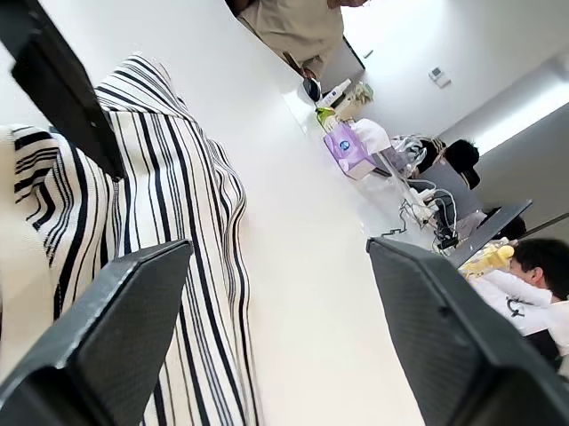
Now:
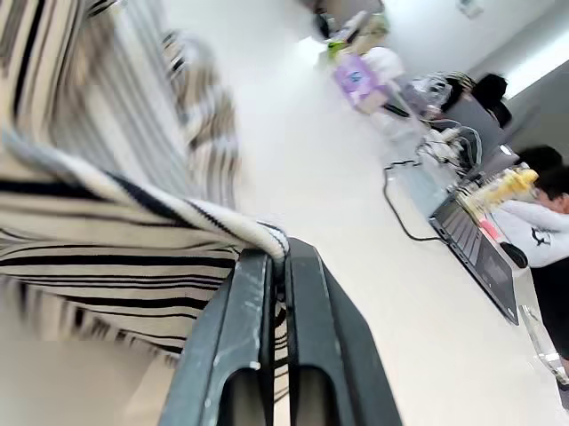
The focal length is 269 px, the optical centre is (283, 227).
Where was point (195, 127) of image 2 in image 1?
hidden
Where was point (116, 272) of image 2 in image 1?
out of view
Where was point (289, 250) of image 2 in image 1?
moved
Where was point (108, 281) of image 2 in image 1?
out of view
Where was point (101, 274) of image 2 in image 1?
out of view
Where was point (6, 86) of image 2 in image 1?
out of view
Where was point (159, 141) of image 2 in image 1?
hidden
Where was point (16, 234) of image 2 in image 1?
out of view
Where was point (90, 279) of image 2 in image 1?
out of view
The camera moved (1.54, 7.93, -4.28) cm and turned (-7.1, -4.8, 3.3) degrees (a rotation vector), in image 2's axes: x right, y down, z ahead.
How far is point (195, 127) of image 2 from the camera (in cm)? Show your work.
Same point in image 1: hidden, so can't triangulate
Depth by eye: about 21.7 cm
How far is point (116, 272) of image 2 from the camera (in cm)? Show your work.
Same point in image 1: out of view, so can't triangulate
Depth by eye: about 10.1 cm
